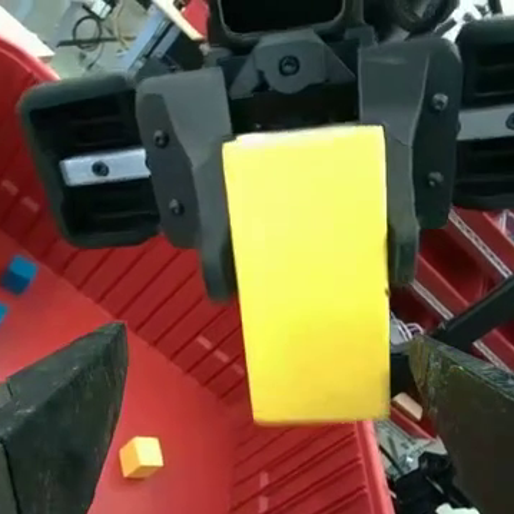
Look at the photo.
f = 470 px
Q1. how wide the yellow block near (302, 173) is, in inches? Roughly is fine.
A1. 1

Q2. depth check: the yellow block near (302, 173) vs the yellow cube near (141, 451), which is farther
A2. yellow cube

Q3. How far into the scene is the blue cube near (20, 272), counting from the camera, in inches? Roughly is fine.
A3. 21

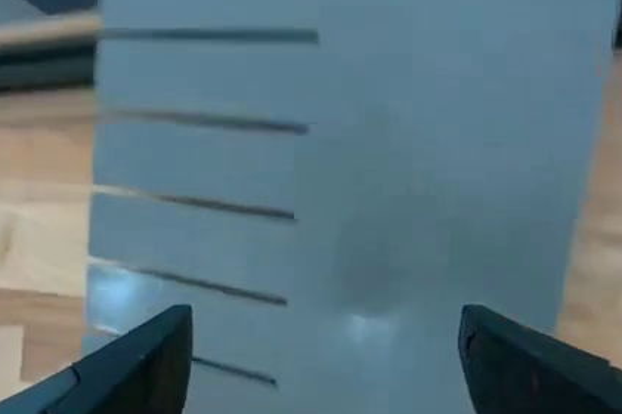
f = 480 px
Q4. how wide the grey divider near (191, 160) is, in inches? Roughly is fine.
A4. 1

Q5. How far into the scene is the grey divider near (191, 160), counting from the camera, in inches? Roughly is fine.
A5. 8

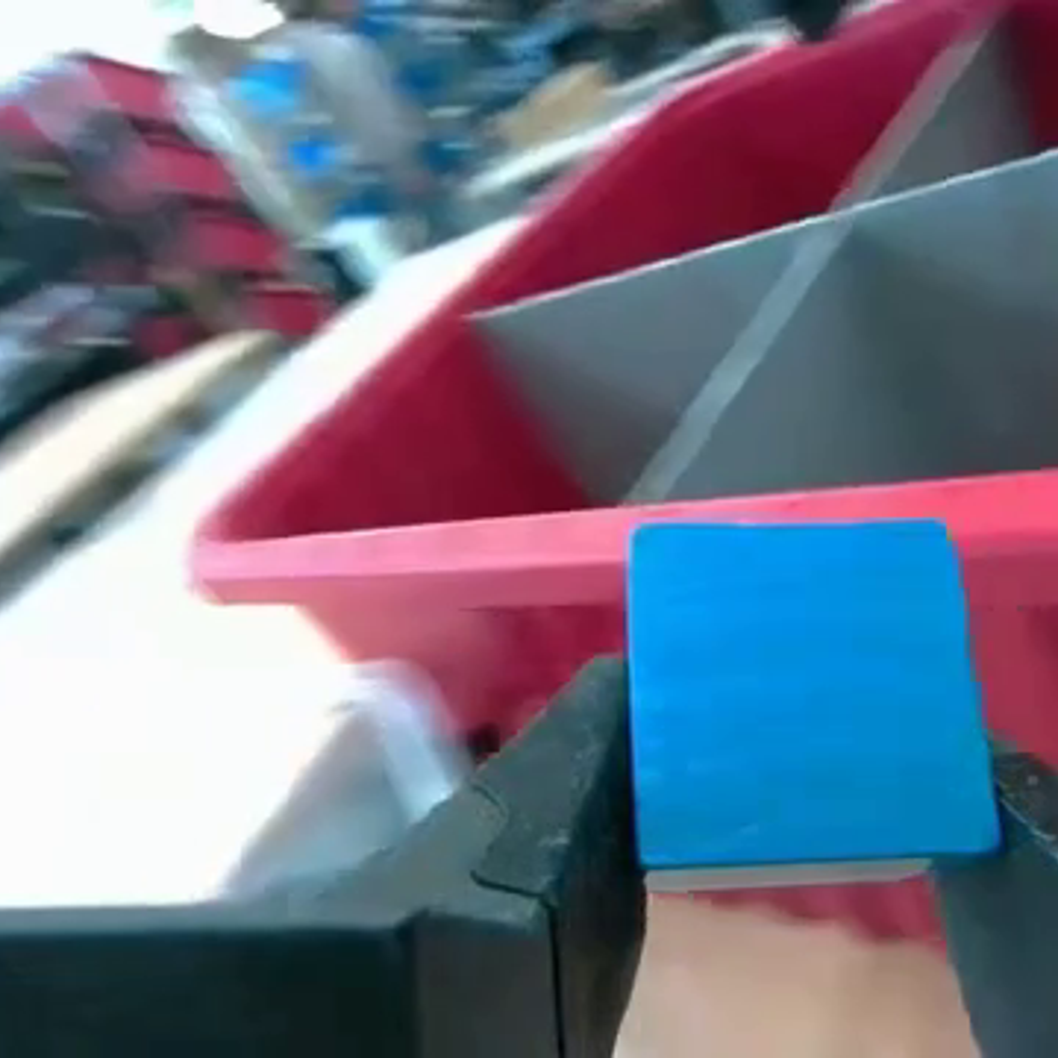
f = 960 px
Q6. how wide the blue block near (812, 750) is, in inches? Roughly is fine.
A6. 1

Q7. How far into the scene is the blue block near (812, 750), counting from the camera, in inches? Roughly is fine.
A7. 3

